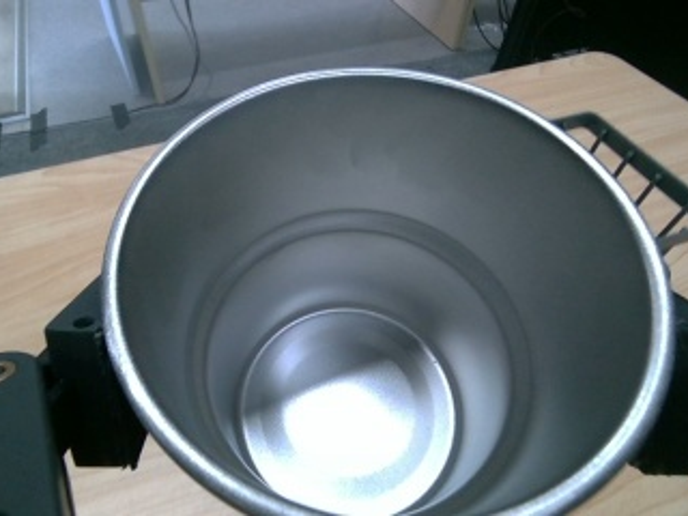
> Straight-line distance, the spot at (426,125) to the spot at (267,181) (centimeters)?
3.0 cm.
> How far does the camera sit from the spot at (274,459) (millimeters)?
101 mm.
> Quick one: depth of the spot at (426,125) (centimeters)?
8.4 cm.
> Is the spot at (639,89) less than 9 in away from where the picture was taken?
No.
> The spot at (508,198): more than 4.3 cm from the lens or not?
Yes.
